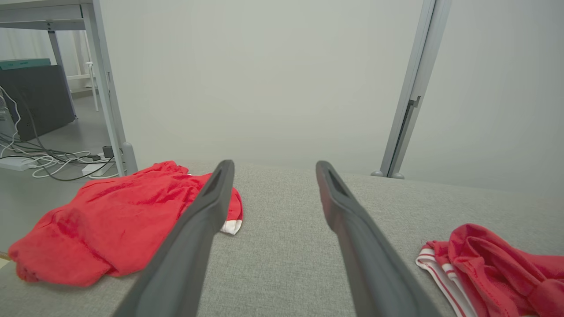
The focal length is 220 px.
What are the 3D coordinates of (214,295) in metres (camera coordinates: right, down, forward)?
(-0.066, 0.138, 0.207)

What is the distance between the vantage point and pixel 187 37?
0.662 metres

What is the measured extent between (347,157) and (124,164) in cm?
92.4

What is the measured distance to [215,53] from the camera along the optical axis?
670mm

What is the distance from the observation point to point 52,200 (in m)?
0.879

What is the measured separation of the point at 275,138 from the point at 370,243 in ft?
2.294

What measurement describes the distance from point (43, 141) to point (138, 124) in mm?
1211

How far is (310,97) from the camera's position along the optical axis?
26.92 inches

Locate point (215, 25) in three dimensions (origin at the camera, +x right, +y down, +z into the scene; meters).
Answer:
(-0.203, -0.386, 0.639)

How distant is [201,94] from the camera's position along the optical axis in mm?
731

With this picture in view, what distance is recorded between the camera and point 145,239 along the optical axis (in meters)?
0.235

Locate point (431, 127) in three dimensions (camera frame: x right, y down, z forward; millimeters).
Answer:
(466, -84, 666)

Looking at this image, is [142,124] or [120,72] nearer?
[120,72]

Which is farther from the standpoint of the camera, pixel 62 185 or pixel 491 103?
pixel 62 185

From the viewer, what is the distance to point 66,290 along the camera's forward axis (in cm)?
20.1

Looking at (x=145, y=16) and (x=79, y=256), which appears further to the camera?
(x=145, y=16)

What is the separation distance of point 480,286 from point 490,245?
46 mm

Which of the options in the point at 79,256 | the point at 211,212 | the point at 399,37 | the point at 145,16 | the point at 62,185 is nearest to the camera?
the point at 211,212

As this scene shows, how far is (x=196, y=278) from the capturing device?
63 millimetres

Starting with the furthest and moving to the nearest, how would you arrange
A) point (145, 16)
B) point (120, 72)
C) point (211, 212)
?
point (120, 72) → point (145, 16) → point (211, 212)

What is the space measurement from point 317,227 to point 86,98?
129.76 inches

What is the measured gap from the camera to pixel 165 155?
85.1 cm

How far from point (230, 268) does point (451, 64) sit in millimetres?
745
